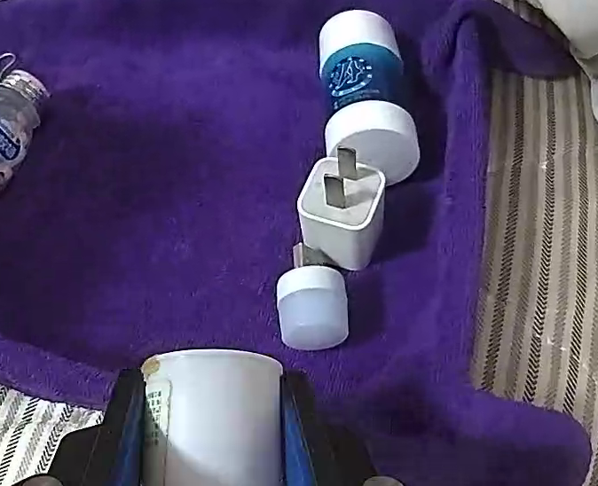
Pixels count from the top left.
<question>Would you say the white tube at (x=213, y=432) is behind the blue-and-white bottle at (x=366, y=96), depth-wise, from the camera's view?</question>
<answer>no</answer>
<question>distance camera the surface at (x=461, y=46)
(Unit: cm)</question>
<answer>22 cm</answer>
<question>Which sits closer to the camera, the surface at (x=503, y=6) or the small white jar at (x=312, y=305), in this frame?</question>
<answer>the small white jar at (x=312, y=305)</answer>
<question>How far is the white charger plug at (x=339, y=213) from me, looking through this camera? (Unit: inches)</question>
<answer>7 in</answer>
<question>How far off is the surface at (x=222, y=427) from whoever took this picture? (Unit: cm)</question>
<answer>10 cm</answer>
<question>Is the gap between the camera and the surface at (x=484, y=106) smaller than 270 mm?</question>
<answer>yes</answer>
